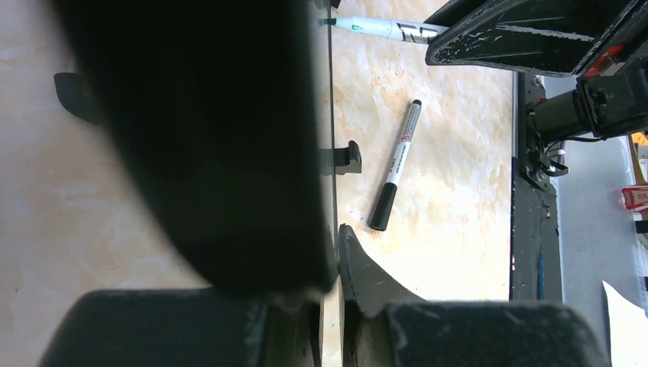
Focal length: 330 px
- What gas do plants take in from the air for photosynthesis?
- Carbon dioxide
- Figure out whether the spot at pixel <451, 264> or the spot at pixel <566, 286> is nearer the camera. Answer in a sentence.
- That would be the spot at pixel <451, 264>.
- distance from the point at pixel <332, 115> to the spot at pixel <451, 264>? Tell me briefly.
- Approximately 17.9 centimeters.
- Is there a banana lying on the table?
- No, there is no banana on the table.
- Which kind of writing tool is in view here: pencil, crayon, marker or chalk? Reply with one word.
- Marker
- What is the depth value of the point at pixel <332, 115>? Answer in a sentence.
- I'd estimate 25.5 centimeters.
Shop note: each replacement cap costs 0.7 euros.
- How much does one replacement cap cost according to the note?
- Each replacement cap costs 0.7 euros.
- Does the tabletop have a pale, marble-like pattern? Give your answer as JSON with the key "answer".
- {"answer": "yes"}
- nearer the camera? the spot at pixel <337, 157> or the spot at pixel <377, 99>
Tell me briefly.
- The spot at pixel <337, 157>.
